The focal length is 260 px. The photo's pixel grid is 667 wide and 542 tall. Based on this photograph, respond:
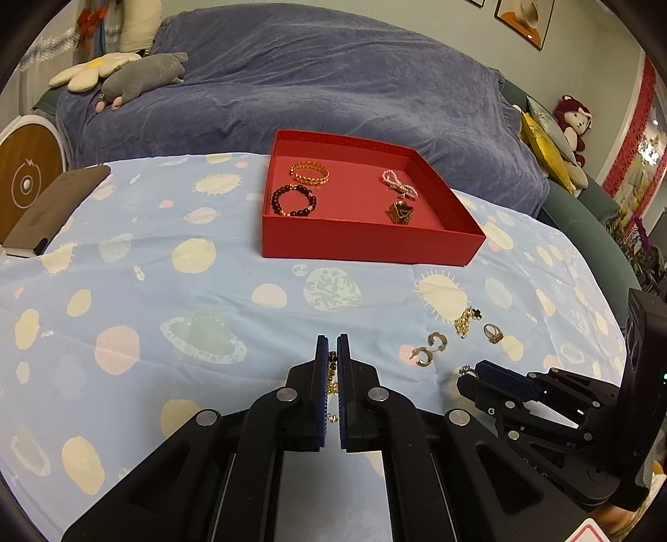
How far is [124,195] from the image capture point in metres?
0.256

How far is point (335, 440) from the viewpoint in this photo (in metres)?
0.148

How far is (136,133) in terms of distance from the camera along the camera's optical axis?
0.584 metres

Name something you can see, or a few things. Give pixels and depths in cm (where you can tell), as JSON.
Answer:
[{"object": "red box", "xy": [367, 246], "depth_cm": 24.6}, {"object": "tabletop", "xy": [166, 292], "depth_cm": 19.0}, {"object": "gold chain", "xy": [332, 386]}]

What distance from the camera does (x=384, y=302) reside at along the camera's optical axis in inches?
9.19

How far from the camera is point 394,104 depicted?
878mm

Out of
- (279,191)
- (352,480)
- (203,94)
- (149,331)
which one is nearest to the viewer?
(352,480)

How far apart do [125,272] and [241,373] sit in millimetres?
158

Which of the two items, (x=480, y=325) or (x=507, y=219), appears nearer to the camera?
(x=480, y=325)

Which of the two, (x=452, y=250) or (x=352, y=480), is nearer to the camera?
(x=352, y=480)

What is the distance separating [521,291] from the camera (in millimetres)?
290

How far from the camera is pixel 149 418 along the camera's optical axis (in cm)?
12.3

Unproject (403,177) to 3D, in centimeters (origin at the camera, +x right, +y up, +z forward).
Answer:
(12.0, 17.9, 41.7)

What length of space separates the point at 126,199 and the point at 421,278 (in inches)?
15.31

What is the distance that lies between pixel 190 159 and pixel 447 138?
86.3cm

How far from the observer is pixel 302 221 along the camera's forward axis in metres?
0.212

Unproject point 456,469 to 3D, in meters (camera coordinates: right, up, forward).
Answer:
(0.033, -0.051, 0.050)

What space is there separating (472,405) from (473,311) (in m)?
0.107
